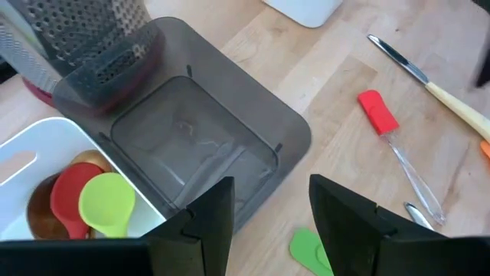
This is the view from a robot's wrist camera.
To land the fingertips on the red spoon located at column 73, row 195, translate the gripper 16 cm left, 6 cm down and 9 cm forward.
For the TCP to aim directly at the green spoon located at column 108, row 202, the required in-plane correction is 12 cm left and 6 cm down.
The left/right gap between the gripper fingers and the white tray located at column 19, row 164 measures 20 cm left.
Relative to the gripper, the grey tray located at column 200, row 146 is on the left.
The fingertips would draw level with the green spoon located at column 108, row 202 after a forward move of 7 cm.
The approach depth from the fingertips to the white tray located at column 19, row 164 is about 8 cm.
